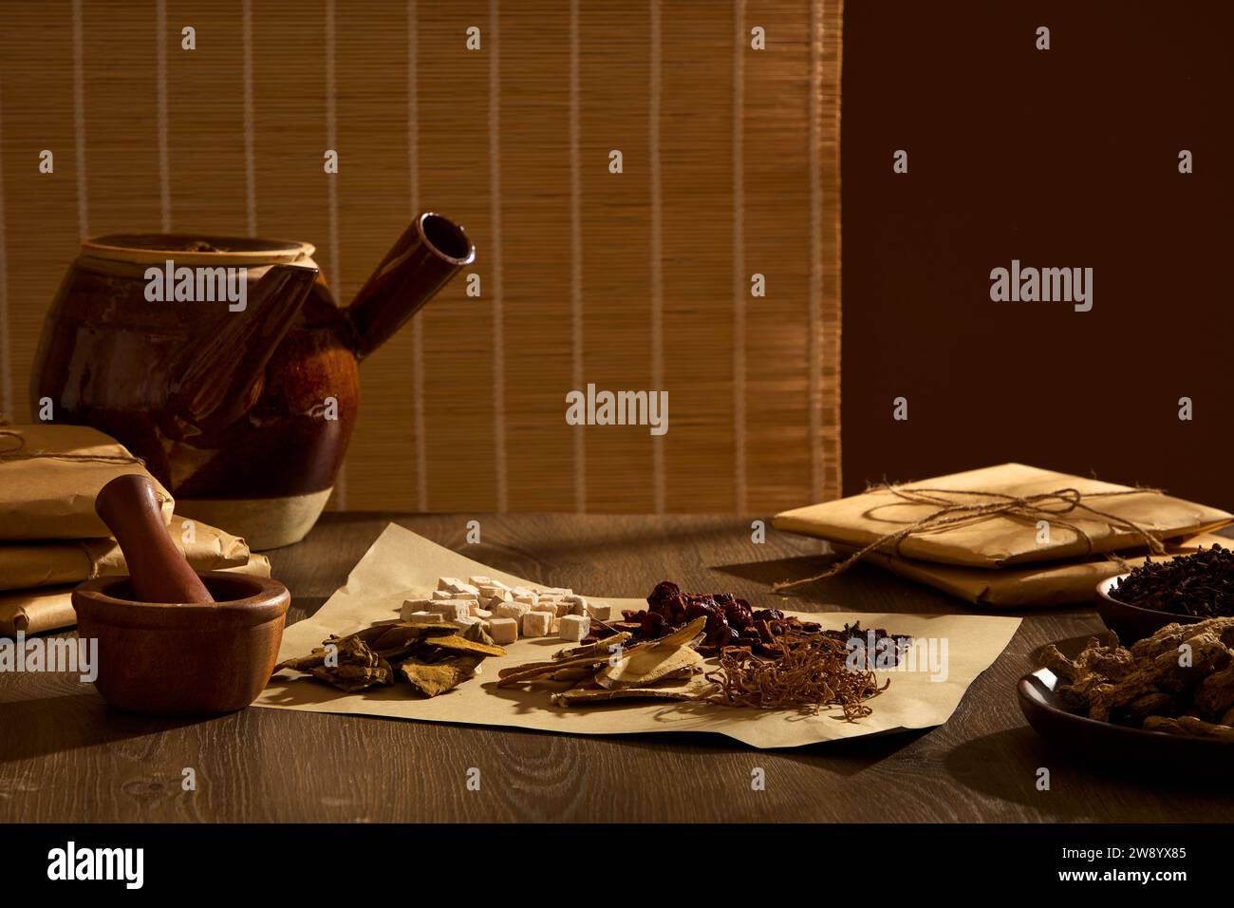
Camera distance of the wooden mortar located at column 174, row 619 in metres? Just the number.
Answer:
1.049
In this image, which is closer: pixel column 521, row 781 or the glazed brown pottery located at column 231, row 365?
Answer:
pixel column 521, row 781
Less than 2m from the camera: is that where the twine knot located at column 982, row 513 is? Yes or no?
Answer:
Yes
Could you tell me how far apart the glazed brown pottery located at column 231, row 365 and the twine knot located at column 982, row 513 really are in metres? Just the number.
Answer:
0.461
How far does pixel column 238, row 277 lie from the point of view of this shot in metres? Just the number.
Answer:
1.381
